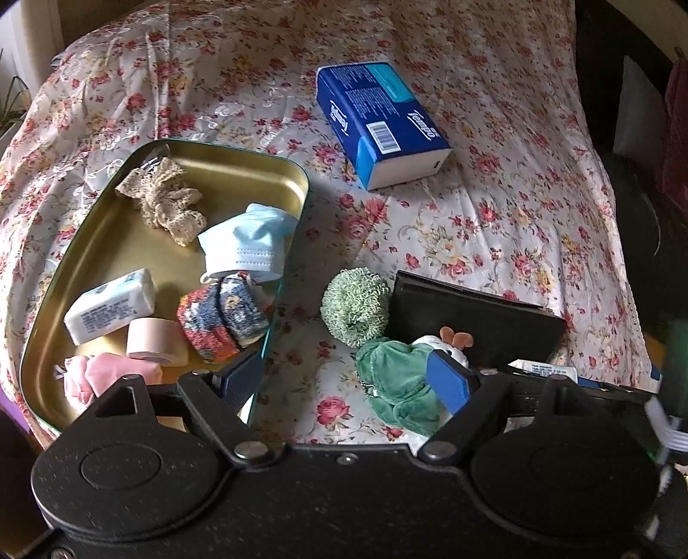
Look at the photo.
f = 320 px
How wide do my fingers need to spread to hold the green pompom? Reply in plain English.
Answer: 5.3 cm wide.
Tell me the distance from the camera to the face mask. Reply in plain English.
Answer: The camera is 22.4 cm from the face mask.
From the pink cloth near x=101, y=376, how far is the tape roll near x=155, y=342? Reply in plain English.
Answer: Roughly 5.0 cm in a straight line.
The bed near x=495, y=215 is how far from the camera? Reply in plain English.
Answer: Maybe 35.3 cm.
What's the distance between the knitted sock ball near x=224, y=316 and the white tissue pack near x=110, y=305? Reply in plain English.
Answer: My estimate is 9.0 cm.
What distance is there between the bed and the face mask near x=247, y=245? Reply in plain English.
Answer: It's about 28.6 cm.
